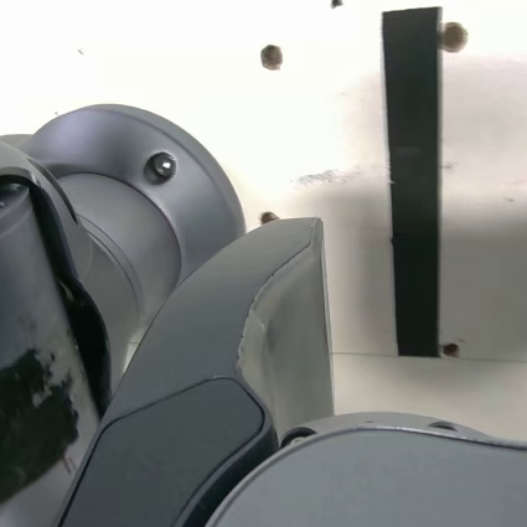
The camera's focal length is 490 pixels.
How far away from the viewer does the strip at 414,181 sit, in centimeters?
Roughly 19.1 centimeters.
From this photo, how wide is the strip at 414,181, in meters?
roughly 0.019 meters
